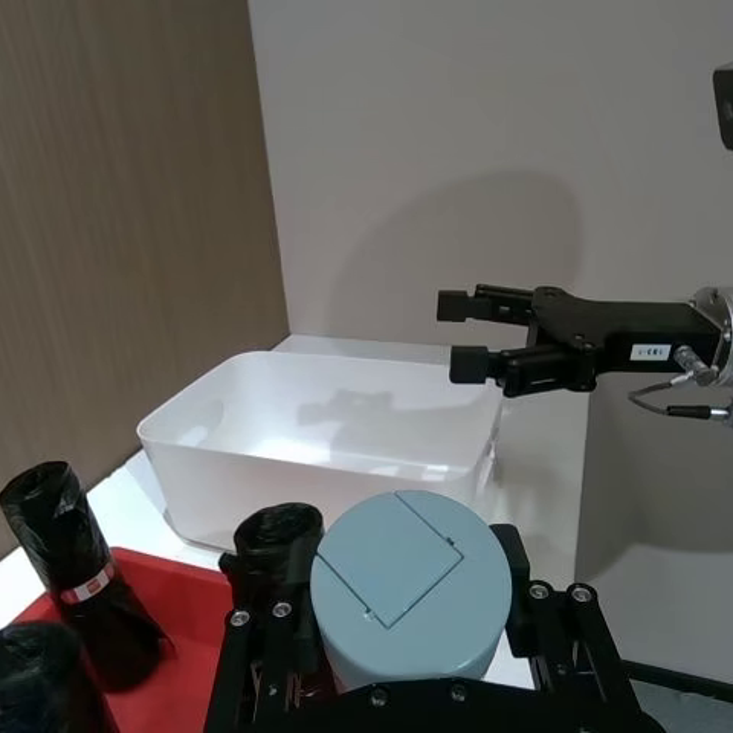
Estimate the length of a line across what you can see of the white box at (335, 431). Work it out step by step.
True span ≈ 32.6 cm
Edges: (153, 466), (500, 401)
Span in the image = √((500 - 153)² + (466 - 401)²) = 353 px
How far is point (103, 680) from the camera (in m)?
0.39
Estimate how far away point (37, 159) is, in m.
0.55
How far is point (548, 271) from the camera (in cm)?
84.4
